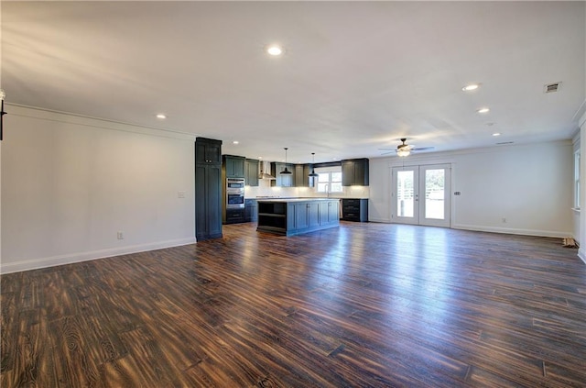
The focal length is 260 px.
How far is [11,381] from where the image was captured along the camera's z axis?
5.52 ft

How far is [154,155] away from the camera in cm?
538

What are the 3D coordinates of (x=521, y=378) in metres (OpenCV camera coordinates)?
(1.51, 1.21, 1.72)

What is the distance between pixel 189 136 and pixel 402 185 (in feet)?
24.3

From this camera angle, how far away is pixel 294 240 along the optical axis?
636 centimetres

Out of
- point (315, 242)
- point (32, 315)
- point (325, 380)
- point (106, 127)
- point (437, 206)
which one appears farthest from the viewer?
point (437, 206)

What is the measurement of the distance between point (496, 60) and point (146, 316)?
423 centimetres

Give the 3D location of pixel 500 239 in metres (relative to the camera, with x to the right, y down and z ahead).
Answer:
(5.14, 1.13, 6.45)

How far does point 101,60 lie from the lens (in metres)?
2.55

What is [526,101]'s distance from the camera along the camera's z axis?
3.70m

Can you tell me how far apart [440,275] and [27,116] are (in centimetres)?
664

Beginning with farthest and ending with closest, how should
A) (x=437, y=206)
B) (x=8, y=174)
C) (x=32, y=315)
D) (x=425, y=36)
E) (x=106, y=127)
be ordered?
(x=437, y=206) → (x=106, y=127) → (x=8, y=174) → (x=32, y=315) → (x=425, y=36)

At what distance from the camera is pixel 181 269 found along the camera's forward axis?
4066 millimetres

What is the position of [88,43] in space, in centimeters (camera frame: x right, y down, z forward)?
(-178, -131, 227)

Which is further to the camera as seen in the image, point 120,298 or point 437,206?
point 437,206

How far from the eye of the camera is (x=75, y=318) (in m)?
2.53

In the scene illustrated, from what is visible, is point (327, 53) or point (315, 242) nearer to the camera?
point (327, 53)

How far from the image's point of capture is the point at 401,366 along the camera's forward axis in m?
1.83

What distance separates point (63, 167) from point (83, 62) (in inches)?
103

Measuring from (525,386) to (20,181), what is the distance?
624cm

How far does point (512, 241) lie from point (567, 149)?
2788mm

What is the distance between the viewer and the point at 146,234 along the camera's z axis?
5.30m

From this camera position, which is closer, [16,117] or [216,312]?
[216,312]
